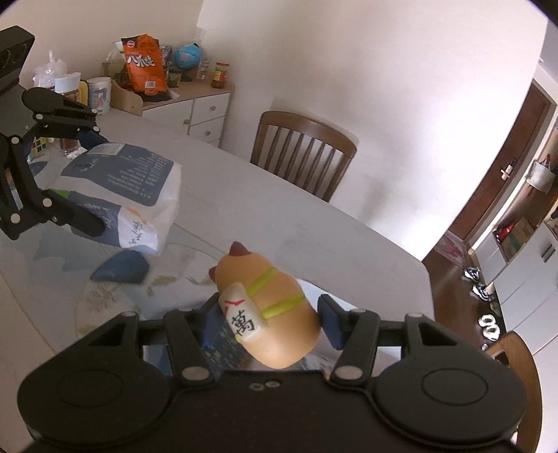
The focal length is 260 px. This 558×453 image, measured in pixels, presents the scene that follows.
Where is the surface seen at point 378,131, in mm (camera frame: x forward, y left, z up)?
(1024, -470, 482)

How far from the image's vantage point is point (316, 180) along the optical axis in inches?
48.14

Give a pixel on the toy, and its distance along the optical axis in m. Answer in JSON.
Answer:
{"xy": [279, 314], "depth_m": 0.118}

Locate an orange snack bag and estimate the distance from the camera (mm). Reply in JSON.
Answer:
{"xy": [145, 64], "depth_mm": 645}

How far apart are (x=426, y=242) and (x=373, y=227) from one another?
0.308m

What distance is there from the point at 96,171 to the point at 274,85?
1168 millimetres

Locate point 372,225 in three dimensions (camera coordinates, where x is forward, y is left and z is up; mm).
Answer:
(1287, -513, 71)

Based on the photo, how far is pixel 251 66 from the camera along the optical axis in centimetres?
107.0

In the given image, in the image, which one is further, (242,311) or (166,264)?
(166,264)

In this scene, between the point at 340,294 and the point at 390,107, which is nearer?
the point at 340,294

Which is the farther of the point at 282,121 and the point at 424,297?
the point at 282,121

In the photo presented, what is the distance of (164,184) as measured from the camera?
0.572ft

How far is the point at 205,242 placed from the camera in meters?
0.421

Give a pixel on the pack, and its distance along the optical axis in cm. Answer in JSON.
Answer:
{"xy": [140, 181], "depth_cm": 16.2}

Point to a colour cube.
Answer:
(38, 145)

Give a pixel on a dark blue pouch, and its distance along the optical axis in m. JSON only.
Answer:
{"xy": [120, 267], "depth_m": 0.333}

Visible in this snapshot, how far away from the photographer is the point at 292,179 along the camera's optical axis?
1260mm

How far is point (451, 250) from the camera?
227.3 centimetres

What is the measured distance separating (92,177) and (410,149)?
3.891 feet

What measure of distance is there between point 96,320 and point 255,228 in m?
0.316

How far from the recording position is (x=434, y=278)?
1.874 meters

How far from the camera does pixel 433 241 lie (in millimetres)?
1174
